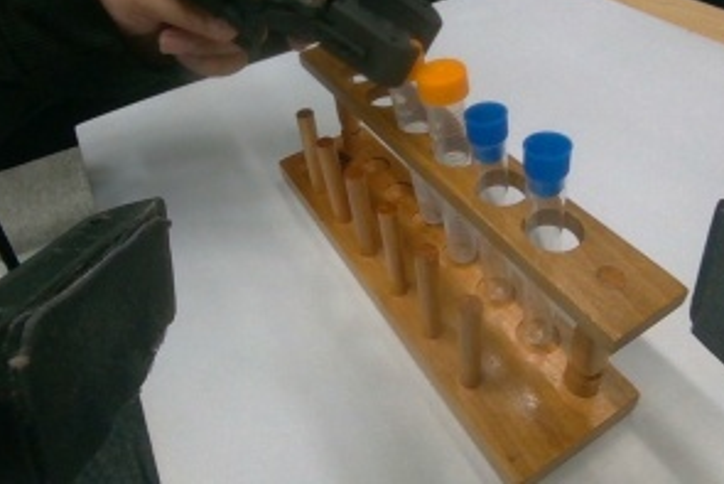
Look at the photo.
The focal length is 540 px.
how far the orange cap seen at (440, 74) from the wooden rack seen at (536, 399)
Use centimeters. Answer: 14.1
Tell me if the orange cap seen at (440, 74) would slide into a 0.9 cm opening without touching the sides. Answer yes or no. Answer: no
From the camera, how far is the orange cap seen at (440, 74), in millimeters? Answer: 214
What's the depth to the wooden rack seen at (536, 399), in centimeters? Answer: 22.5
